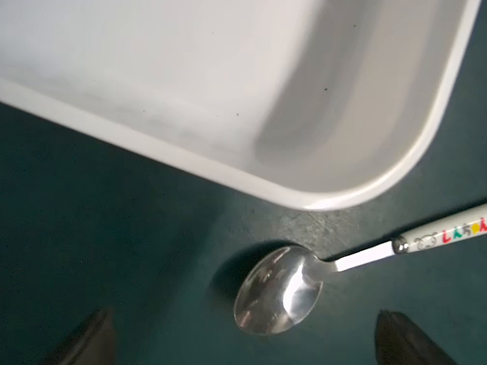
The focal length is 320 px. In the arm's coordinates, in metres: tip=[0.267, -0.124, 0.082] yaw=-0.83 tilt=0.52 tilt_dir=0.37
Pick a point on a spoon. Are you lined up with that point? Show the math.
Spoon: pixel (282, 287)
Where the gripper would land: (222, 256)
Offset right in the picture ≈ 0.026 m
Offset up in the picture ≈ -0.009 m
Picture right, in the arm's axes = (cos(yaw), sin(yaw)) = (cos(-0.83), sin(-0.83)) = (0.675, -0.738)
Picture up, in the arm's axes = (-sin(yaw), cos(yaw)) = (0.738, 0.675)
Move = offset right · picture right + offset up · picture up = 0.026 · (0.675, -0.738) + (-0.009) · (0.738, 0.675) = (0.011, -0.025) m
Target = tip + move = (0.267, -0.124) + (0.011, -0.025) = (0.278, -0.149) m
Distance to move = √(0.011² + (-0.025)²) = 0.027 m
Lined up (within 0.02 m)? 0.027 ≥ 0.02, so no
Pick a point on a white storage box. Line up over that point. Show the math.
White storage box: pixel (230, 18)
Where the gripper would land: (222, 256)
Offset right in the picture ≈ 0.004 m
Offset up in the picture ≈ 0.111 m
Picture right, in the arm's axes = (cos(yaw), sin(yaw)) = (cos(-0.83), sin(-0.83)) = (0.675, -0.738)
Picture up, in the arm's axes = (-sin(yaw), cos(yaw)) = (0.738, 0.675)
Move = offset right · picture right + offset up · picture up = 0.004 · (0.675, -0.738) + 0.111 · (0.738, 0.675) = (0.085, 0.072) m
Target = tip + move = (0.267, -0.124) + (0.085, 0.072) = (0.352, -0.052) m
Distance to move = √(0.085² + 0.072²) = 0.111 m
Lined up already (within 0.02 m)? 0.111 ≥ 0.02, so no
